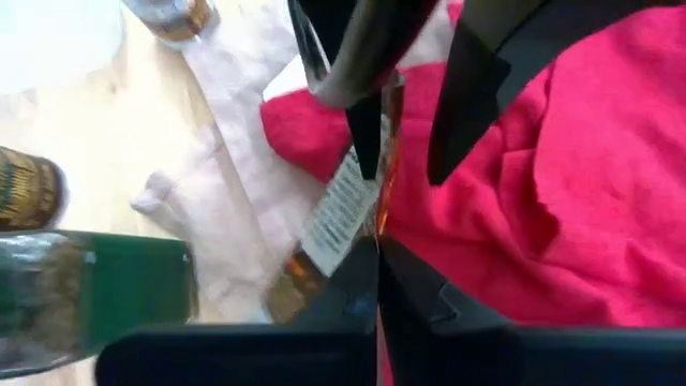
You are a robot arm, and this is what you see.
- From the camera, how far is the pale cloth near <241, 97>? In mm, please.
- Close to 193 millimetres.
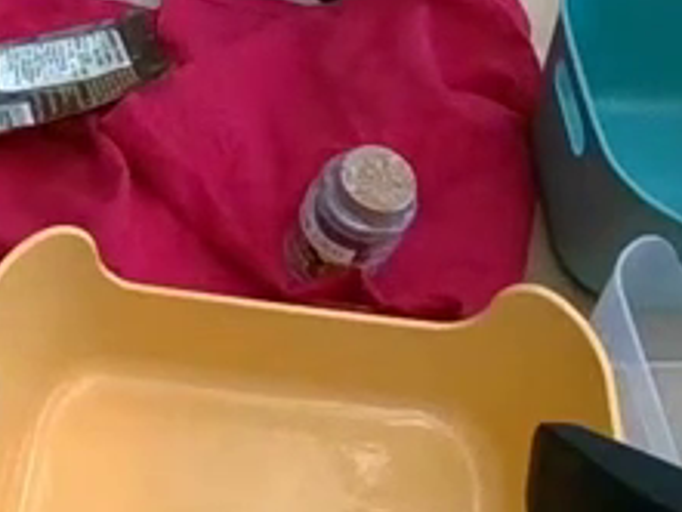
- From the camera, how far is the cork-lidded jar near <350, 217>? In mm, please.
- Close to 395 millimetres.
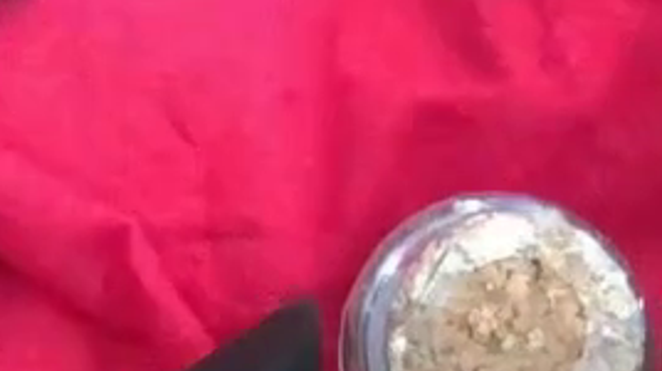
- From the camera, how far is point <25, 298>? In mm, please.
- Close to 152 millimetres.
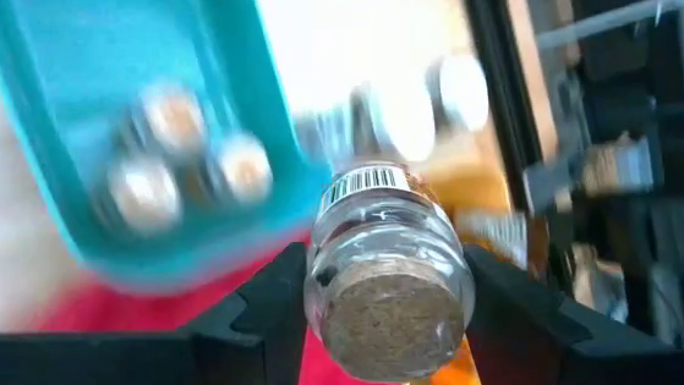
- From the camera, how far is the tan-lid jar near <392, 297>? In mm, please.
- Close to 82 millimetres.
